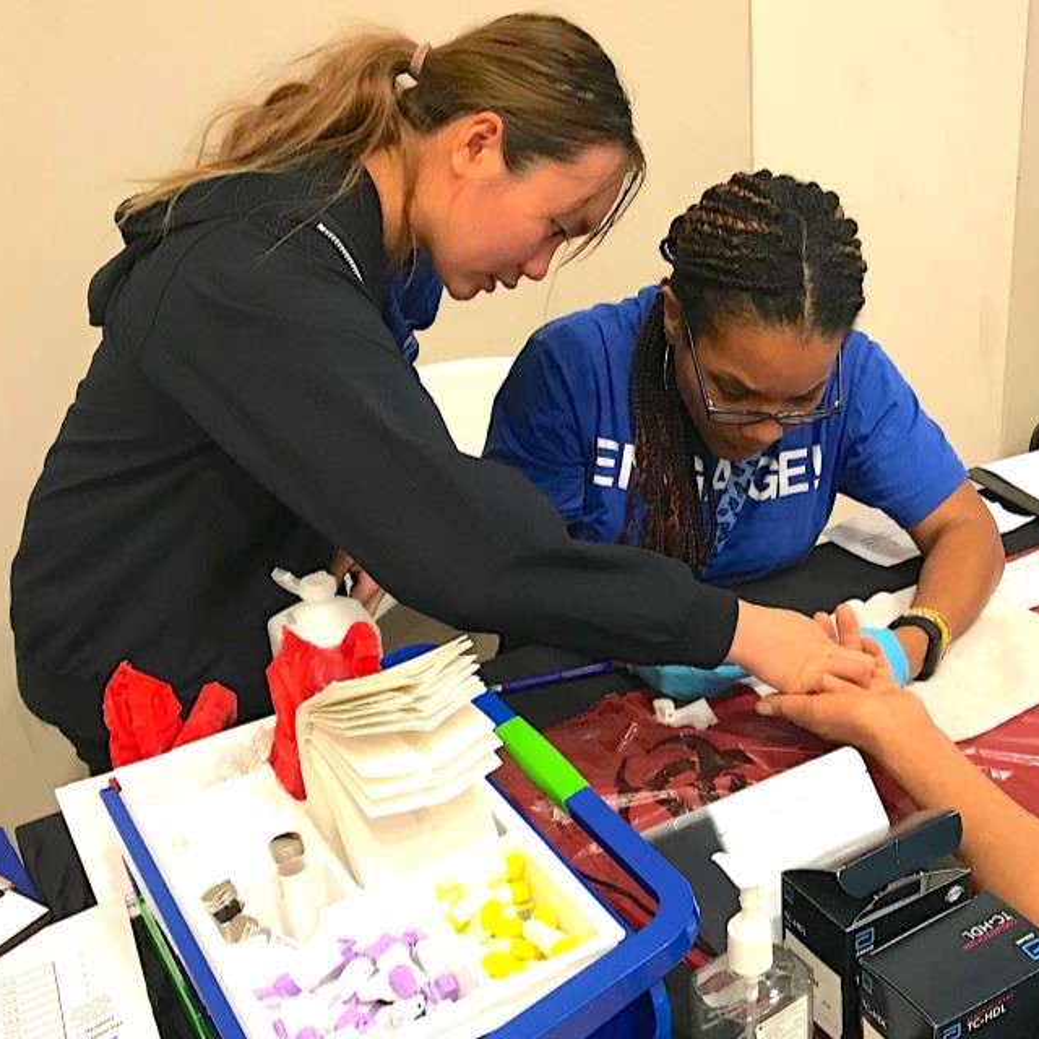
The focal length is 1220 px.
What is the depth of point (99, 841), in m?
0.954
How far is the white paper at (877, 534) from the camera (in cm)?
155.0
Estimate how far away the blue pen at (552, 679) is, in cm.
123.2
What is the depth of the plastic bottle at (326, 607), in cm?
97.3
